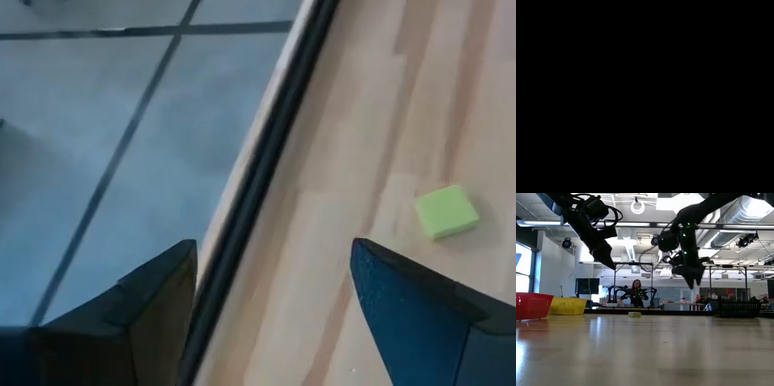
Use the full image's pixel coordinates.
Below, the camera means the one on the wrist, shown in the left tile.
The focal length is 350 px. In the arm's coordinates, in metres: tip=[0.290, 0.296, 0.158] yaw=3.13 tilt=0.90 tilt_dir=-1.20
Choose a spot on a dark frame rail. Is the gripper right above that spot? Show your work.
Dark frame rail: at (266, 182)
Going straight down, the gripper lands at: (366, 319)
Error right in the image ≈ -0.069 m
Error up in the image ≈ 0.124 m
Image right, in the arm's axes = (cos(yaw), sin(yaw)) = (cos(3.13), sin(3.13)) = (-1.000, 0.012)
Image up, in the arm's axes = (-sin(yaw), cos(yaw)) = (-0.012, -1.000)
Move = error right × image right + error up × image up = -0.069 × (-1.000, 0.012) + 0.124 × (-0.012, -1.000) = (0.068, -0.125) m
New position = tip + move = (0.290, 0.296) + (0.068, -0.125) = (0.358, 0.171) m
Length of the move = √(0.068² + (-0.125)²) = 0.142 m
Lined up (within 0.02 m)? 0.142 ≥ 0.02, so no
